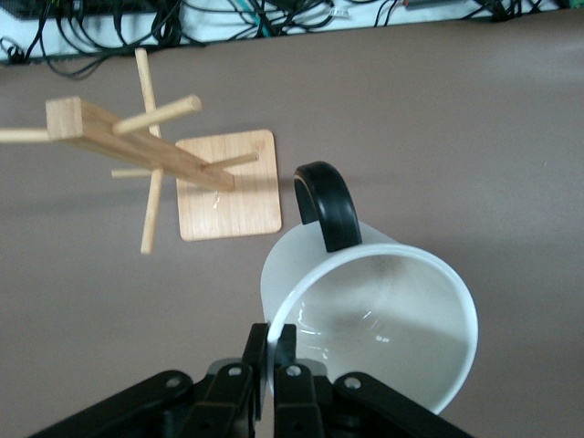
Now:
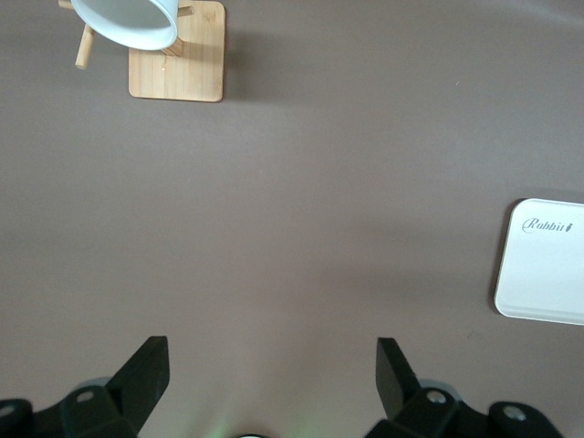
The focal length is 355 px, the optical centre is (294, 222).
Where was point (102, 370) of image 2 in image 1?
out of view
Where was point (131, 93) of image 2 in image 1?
[184, 237]
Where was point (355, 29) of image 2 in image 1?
[415, 129]
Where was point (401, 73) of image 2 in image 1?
[477, 164]
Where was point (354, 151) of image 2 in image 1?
[442, 259]
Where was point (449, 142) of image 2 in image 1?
[551, 229]
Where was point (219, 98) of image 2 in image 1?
[279, 226]
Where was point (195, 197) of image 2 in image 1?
hidden
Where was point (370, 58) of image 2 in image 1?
[439, 155]
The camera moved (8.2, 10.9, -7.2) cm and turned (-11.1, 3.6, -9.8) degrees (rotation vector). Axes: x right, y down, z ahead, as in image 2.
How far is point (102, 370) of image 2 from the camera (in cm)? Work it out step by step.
Match in image 1: out of view, so can't triangulate
Depth by eye ≈ 69.2 cm
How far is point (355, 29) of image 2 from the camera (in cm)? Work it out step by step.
Match in image 1: (415, 129)
Lens distortion: small
Corrected for the turn = (415, 129) rotated by (11.1, -3.6, 9.8) degrees = (418, 76)
Disparity in x = 418 - 355 = 63 px
Pixels from centre = 418 - 294 = 124 px
Depth = (focal length × move right - pixels from centre × move ahead) / disparity = (355 × 8.2 - 124 × (-7.2)) / 63 = (2911 - (-892.8)) / 63 = 3803.8 / 63 = 60.4 cm
